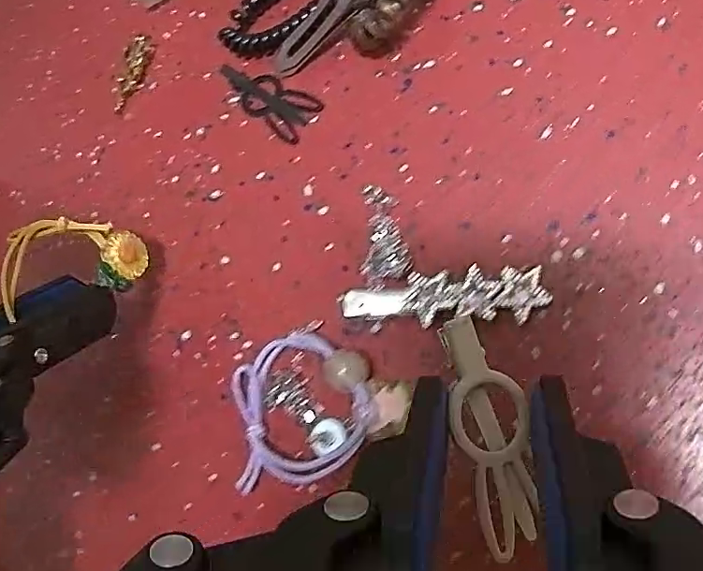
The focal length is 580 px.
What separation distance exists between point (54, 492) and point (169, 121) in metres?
0.19

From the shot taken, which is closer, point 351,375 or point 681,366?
point 681,366

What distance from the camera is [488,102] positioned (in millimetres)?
192

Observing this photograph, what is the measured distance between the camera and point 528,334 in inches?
6.66

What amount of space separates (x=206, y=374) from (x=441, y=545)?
107 mm

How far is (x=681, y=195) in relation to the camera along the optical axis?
15.7 centimetres

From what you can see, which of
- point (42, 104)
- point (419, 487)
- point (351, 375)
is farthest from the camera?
point (42, 104)

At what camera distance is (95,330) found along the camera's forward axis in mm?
198

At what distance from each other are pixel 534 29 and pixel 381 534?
18.4 centimetres

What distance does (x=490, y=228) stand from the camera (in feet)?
0.60

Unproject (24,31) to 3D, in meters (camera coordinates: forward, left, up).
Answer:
(0.379, 0.274, 0.190)

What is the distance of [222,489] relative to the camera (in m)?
0.20

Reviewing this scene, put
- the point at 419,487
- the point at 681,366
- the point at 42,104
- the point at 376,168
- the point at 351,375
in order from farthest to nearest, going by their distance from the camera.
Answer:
the point at 42,104 > the point at 376,168 > the point at 351,375 > the point at 681,366 > the point at 419,487

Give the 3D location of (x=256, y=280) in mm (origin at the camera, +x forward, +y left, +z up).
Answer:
(216, 36, 2)

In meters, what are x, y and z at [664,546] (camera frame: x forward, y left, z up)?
(0.060, -0.037, -0.034)

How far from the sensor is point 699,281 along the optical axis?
150 mm

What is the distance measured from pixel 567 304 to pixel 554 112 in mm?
66

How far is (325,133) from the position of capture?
0.22 m

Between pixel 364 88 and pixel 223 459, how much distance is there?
0.15 m

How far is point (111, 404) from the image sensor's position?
23.8 centimetres

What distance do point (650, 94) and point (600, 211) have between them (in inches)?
1.83

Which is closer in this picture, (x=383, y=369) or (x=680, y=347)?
(x=680, y=347)

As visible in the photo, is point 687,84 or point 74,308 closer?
point 687,84
